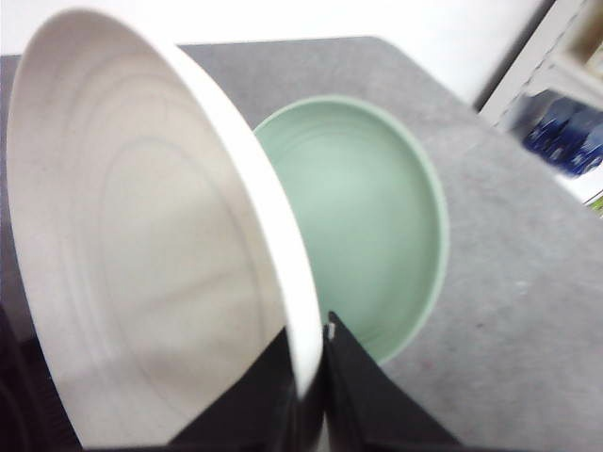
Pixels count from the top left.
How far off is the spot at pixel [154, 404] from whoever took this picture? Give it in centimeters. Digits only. 19.5
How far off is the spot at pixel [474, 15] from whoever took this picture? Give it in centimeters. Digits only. 105.7
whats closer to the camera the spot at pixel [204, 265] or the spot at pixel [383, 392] spot at pixel [383, 392]
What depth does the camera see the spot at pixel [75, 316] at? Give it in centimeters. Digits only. 22.7
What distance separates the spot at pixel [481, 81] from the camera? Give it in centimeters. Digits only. 134.0
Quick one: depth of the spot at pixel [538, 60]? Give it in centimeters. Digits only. 131.4
